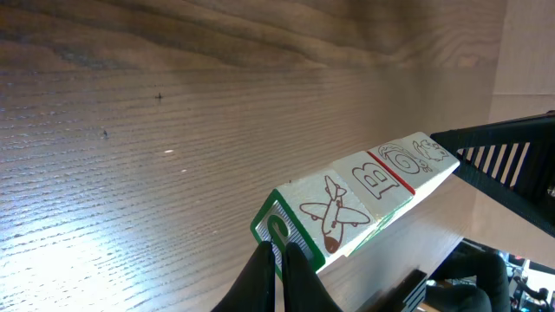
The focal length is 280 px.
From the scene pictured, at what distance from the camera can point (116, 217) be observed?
17.3 cm

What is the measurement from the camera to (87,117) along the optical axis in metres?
0.154

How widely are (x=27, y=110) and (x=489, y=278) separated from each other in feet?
7.336

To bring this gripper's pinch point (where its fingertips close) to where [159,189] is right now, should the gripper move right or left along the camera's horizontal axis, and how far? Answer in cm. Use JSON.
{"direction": "left", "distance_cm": 8.0}

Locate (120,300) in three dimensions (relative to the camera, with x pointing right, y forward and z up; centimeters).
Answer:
(-10.5, 18.3, -9.4)

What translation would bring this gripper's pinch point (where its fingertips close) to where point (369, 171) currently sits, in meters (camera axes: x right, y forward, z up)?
(0.040, 0.025, 0.028)

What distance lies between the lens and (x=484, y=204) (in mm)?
788

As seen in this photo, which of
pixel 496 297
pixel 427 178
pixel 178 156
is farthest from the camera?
pixel 496 297

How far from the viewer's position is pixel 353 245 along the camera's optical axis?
96 mm

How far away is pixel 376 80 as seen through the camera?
0.341 meters

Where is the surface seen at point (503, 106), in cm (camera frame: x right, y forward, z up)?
(56.9, 70.8, 12.9)

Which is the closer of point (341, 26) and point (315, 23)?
point (315, 23)

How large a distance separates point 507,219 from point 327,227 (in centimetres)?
91.1

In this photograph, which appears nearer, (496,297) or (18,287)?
(18,287)

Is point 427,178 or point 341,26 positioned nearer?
point 427,178

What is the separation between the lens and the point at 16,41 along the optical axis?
0.131 m

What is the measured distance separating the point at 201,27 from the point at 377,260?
40.7 centimetres

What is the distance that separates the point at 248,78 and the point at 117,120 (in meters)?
0.098

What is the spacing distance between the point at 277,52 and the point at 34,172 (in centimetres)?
18.1

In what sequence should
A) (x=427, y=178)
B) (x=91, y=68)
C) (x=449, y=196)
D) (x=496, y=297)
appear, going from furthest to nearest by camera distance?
1. (x=496, y=297)
2. (x=449, y=196)
3. (x=91, y=68)
4. (x=427, y=178)

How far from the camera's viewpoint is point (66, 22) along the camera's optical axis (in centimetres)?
14.1

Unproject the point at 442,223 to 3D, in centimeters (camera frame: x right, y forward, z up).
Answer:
(36.7, 62.8, -14.9)

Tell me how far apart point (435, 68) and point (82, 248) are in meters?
0.504

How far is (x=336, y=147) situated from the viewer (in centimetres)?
31.1

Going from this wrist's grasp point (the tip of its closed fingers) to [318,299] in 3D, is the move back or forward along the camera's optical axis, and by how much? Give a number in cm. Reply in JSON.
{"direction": "back", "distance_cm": 3.7}

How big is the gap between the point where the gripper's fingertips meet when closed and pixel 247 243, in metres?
0.162

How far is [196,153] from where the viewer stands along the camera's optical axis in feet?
0.661
